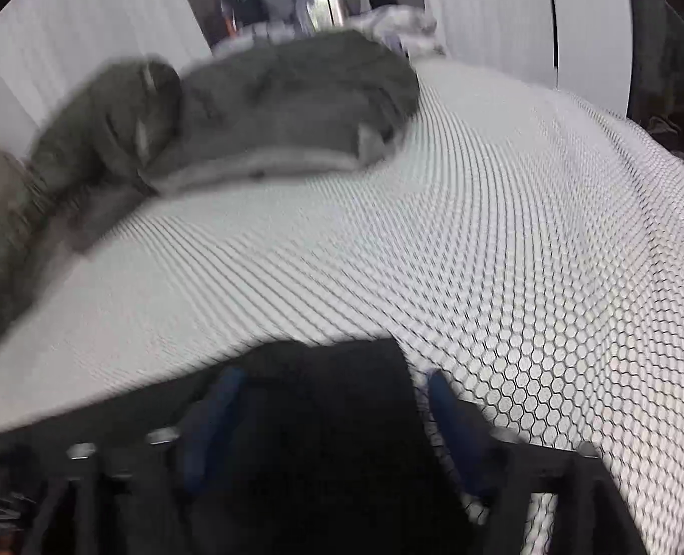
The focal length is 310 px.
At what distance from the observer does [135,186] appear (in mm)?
392

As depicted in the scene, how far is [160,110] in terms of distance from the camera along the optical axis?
0.38 m

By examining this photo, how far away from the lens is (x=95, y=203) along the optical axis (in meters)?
0.39

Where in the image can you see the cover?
(521, 252)

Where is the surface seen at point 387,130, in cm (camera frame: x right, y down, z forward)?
(4.7, -15.1, 28.6)

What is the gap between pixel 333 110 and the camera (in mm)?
319

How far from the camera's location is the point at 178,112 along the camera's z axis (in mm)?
391

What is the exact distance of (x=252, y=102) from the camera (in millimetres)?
386

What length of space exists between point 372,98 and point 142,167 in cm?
36.9

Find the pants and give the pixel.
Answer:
[346,402]

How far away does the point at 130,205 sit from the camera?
0.39m

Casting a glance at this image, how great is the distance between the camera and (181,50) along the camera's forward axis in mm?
419

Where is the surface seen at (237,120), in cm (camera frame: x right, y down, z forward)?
(-14.4, -22.3, 37.0)
